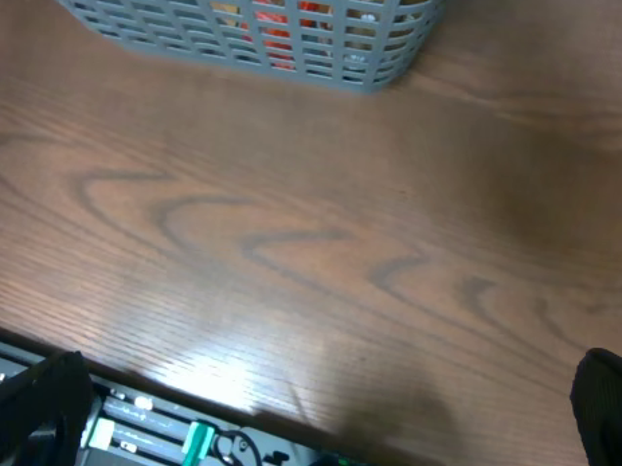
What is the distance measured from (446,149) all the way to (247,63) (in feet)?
0.754

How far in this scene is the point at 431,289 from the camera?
1.449 feet

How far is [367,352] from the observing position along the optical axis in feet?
1.424

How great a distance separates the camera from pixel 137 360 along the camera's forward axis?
44.1cm

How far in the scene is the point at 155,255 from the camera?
45.6cm

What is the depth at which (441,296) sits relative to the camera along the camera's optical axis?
1.443 feet

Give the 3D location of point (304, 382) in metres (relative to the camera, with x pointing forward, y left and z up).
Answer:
(0.432, 0.006, -0.147)

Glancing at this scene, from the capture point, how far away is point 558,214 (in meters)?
0.449

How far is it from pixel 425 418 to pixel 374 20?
0.364 m

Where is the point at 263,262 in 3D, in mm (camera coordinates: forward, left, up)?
(451, 47, -30)

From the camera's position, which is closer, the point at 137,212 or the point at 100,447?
the point at 100,447

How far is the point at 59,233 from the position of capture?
46.3cm

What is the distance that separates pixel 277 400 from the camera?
16.94 inches

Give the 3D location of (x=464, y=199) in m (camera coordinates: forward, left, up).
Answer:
(0.455, -0.163, 0.036)

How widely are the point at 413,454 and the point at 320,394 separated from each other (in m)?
0.107

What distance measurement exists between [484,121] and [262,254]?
0.281 m

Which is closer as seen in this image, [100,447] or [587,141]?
[100,447]

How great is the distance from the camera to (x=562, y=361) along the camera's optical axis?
1.397 ft

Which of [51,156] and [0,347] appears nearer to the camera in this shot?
[0,347]

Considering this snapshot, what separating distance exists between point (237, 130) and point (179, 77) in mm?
91

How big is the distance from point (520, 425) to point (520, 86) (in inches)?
14.15
